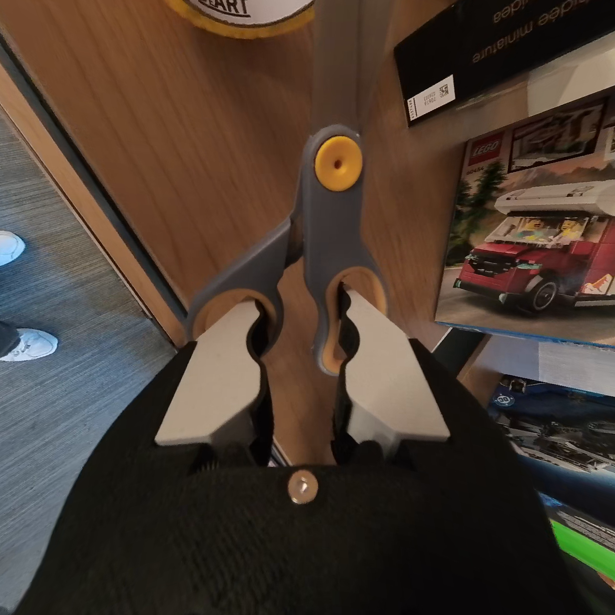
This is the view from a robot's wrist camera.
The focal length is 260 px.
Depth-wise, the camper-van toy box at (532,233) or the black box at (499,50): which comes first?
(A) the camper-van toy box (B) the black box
(B)
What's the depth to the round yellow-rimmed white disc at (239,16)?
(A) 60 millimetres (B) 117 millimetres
(B)
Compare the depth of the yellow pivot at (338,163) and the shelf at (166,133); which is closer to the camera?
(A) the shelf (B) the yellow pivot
(B)
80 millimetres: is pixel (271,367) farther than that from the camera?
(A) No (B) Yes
(B)
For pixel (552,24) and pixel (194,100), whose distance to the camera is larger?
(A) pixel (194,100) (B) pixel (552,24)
(B)
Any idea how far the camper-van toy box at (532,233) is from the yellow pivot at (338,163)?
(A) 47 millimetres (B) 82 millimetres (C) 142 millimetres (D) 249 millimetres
(D)
